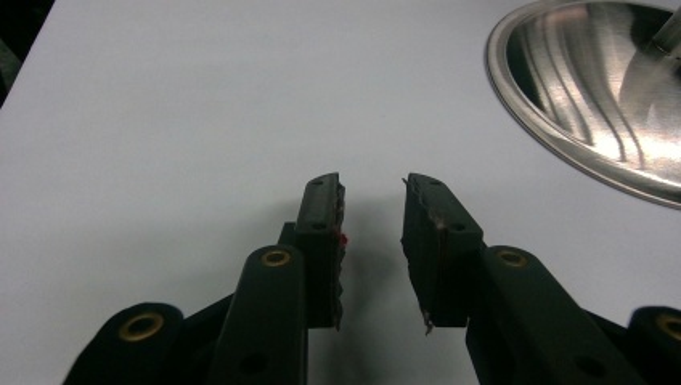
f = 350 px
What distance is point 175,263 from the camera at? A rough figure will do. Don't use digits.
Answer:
One hundred twelve millimetres
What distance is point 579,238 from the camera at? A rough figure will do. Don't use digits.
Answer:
One hundred twenty millimetres
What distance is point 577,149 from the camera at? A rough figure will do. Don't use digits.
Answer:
One hundred thirty-seven millimetres
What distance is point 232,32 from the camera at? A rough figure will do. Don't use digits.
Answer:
One hundred eighty-one millimetres
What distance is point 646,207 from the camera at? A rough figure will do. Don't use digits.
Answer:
One hundred twenty-seven millimetres
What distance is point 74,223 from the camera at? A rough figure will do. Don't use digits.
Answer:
One hundred nineteen millimetres
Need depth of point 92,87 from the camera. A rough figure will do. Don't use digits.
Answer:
One hundred fifty-seven millimetres
